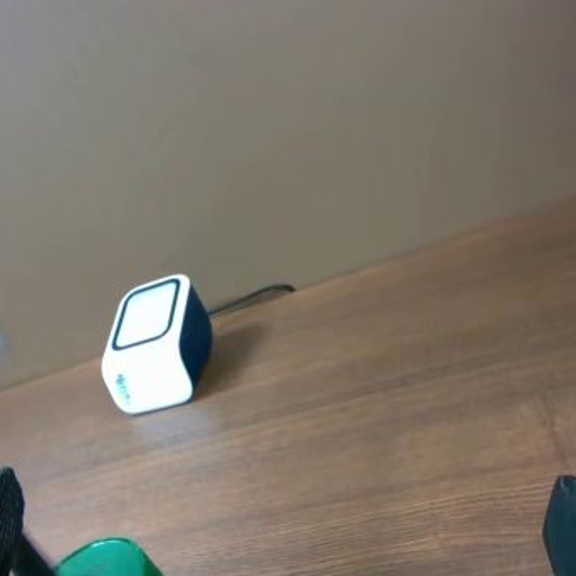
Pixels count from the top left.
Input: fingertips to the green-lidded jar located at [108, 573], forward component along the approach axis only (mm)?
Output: ~94 millimetres.
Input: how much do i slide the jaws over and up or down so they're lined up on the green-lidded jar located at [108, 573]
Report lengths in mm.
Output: Left: 78 millimetres, down: 136 millimetres.
